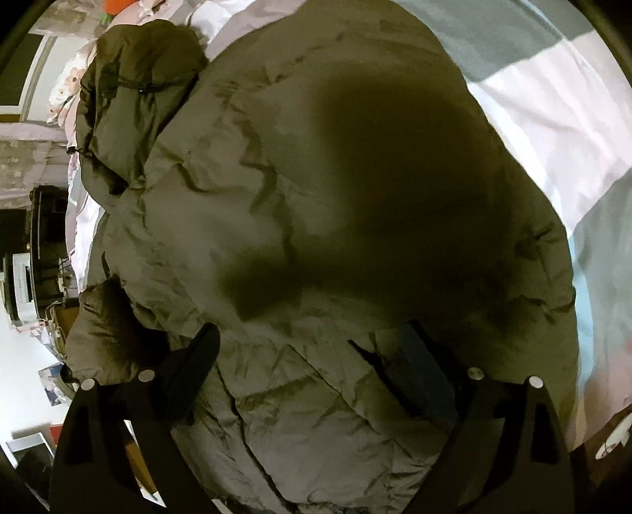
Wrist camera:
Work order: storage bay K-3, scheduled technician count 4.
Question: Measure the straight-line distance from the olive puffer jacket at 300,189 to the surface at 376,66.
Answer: approx. 106 mm

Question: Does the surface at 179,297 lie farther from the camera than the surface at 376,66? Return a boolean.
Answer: true

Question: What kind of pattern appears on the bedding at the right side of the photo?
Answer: Large blocks of colour

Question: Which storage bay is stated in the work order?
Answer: The work order states storage bay K-3.

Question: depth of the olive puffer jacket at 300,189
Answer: approx. 162 mm

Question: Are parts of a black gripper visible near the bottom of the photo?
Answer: Yes, they are.

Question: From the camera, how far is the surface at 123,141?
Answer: approx. 192 mm

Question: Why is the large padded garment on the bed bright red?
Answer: It is not red; it is olive green.

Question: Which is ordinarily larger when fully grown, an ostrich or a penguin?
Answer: An ostrich is ordinarily larger than a penguin.

